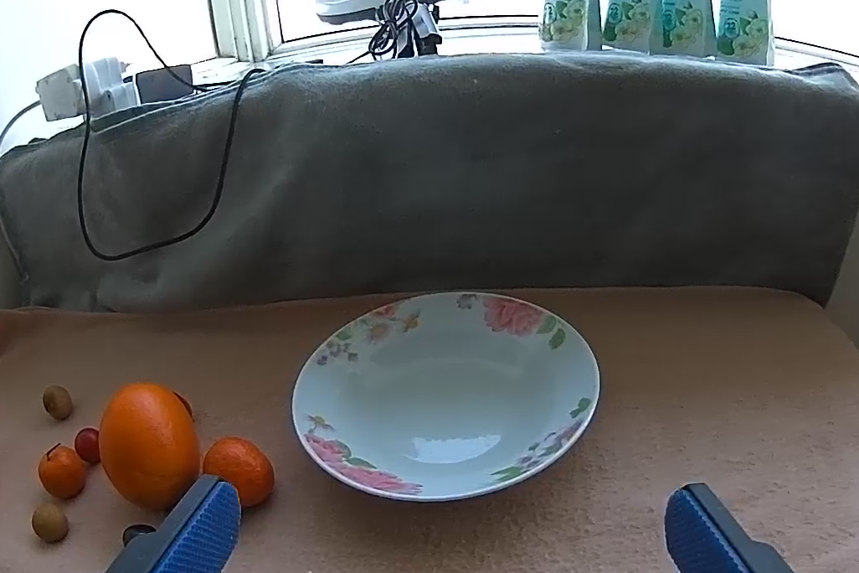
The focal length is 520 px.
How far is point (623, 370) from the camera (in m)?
0.329
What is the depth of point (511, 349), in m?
0.340
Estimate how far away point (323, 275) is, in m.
0.391
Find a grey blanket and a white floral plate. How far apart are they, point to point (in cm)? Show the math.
Grey blanket: pixel (445, 177), depth ≈ 34.3 cm
White floral plate: pixel (445, 394), depth ≈ 32.4 cm
Offset in the image plane ≈ 14.6 cm
Depth offset = 34.3 − 32.4 = 1.9 cm
Distance = √(offset in the image plane² + depth offset²) = √(14.6² + 1.9²) = 14.7 cm
